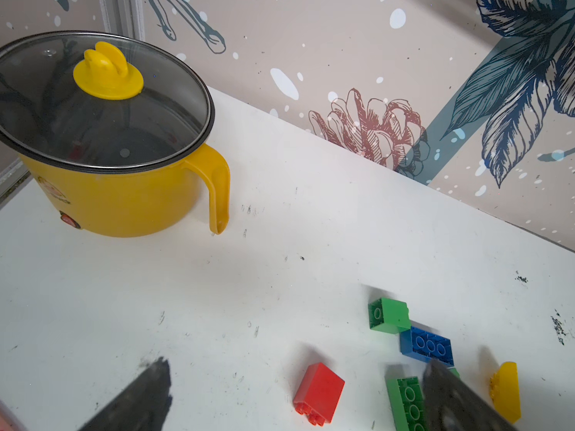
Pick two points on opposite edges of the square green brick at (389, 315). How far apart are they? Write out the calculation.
Physical size: about 4.8 cm
Edges: (369, 317), (408, 314)
Apparent size = sqrt((408 - 369)^2 + (317 - 314)^2) = 39 px
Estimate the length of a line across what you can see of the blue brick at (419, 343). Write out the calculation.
Physical size: about 7.1 cm
Edges: (399, 337), (452, 355)
Apparent size = sqrt((452 - 399)^2 + (355 - 337)^2) = 56 px
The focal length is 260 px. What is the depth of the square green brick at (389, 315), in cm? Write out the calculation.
Distance from the camera = focal length * physical size / apparent size = 260 * 4.8 / 39 = 32.0 cm
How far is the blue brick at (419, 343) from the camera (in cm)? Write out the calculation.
Distance from the camera = focal length * physical size / apparent size = 260 * 7.1 / 56 = 33.0 cm
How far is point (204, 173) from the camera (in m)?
0.23
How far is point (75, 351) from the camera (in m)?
0.23
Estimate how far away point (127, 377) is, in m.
0.23
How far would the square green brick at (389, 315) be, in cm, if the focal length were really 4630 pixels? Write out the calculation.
Distance from the camera = focal length * physical size / apparent size = 4630 * 4.8 / 39 = 569.8 cm
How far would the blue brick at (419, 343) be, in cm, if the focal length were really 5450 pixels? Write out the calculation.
Distance from the camera = focal length * physical size / apparent size = 5450 * 7.1 / 56 = 691.0 cm
